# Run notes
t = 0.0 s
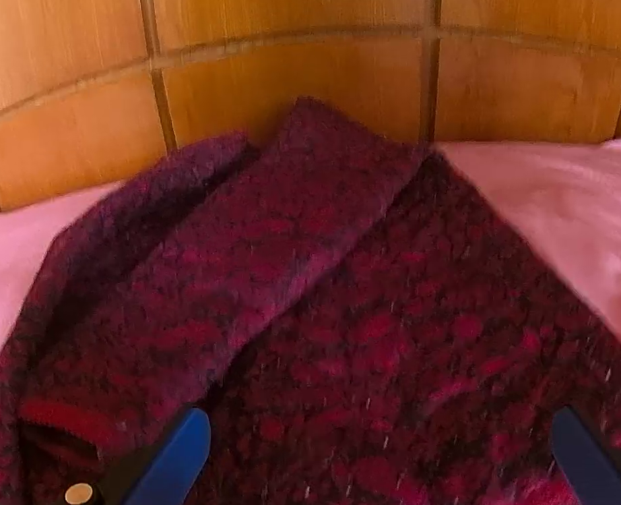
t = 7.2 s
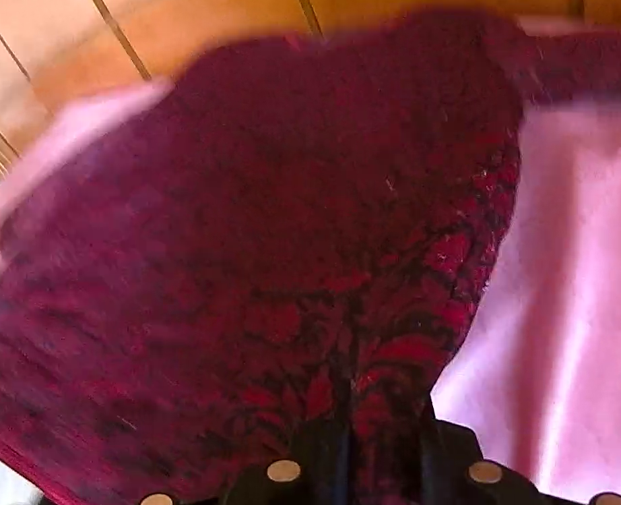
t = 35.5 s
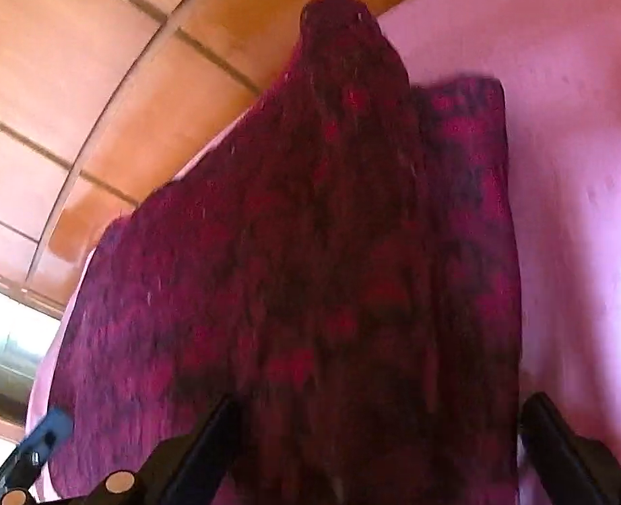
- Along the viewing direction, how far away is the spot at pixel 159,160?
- Somewhere near 65.4 centimetres.
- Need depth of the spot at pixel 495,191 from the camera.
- 13.2 centimetres, roughly.
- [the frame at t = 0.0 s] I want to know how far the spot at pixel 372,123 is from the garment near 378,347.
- I get 45.4 centimetres.
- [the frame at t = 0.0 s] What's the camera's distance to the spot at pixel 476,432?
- About 16.6 centimetres from the camera.
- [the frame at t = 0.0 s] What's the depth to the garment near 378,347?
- I'd say 22.3 centimetres.
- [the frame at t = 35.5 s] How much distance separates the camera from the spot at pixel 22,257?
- The spot at pixel 22,257 sits about 88.4 centimetres away.
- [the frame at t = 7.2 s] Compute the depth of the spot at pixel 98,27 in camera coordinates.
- It's 66.1 centimetres away.
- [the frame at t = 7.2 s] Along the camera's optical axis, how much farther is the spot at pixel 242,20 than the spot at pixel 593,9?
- About 21.4 centimetres.
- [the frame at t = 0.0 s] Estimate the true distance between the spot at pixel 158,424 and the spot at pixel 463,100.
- Best guess: 60.0 centimetres.
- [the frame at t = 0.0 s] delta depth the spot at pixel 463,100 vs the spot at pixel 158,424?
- It's 41.4 centimetres farther away.
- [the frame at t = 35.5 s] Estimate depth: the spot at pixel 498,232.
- Close to 12.6 centimetres.
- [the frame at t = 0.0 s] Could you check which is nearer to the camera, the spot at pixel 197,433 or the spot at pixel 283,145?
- Going with the spot at pixel 197,433.
